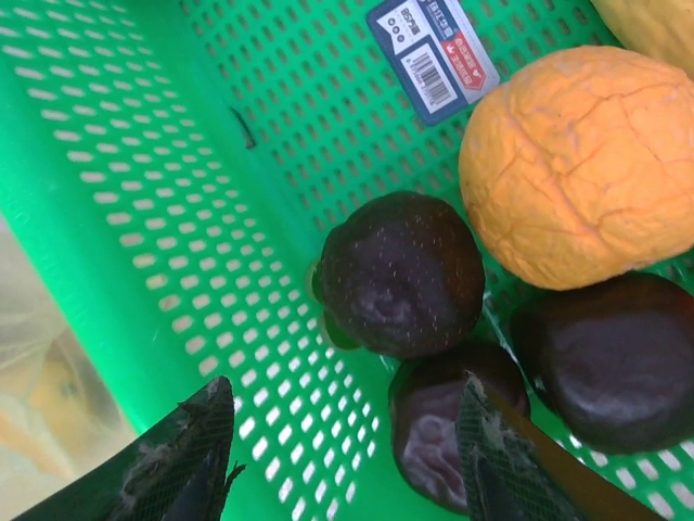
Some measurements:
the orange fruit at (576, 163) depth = 112 mm.
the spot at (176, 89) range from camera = 183 mm.
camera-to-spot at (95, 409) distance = 221 mm.
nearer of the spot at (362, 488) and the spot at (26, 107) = The spot at (26, 107).
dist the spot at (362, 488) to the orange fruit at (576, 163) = 130 mm.
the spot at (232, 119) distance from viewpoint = 196 mm.
